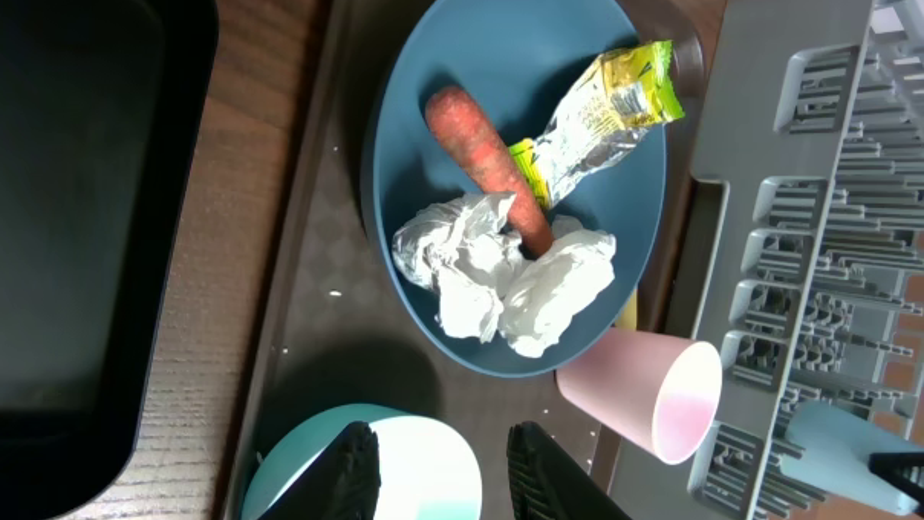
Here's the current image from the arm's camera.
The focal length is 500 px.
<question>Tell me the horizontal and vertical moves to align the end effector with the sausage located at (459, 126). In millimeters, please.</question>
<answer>11 right, then 30 up</answer>
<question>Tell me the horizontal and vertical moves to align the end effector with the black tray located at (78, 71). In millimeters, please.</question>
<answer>124 left, then 60 up</answer>
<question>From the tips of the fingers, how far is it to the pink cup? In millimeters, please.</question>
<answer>225</answer>
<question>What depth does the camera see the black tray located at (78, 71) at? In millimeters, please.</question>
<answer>171</answer>
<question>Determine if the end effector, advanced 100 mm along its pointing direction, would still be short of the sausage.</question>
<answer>yes</answer>
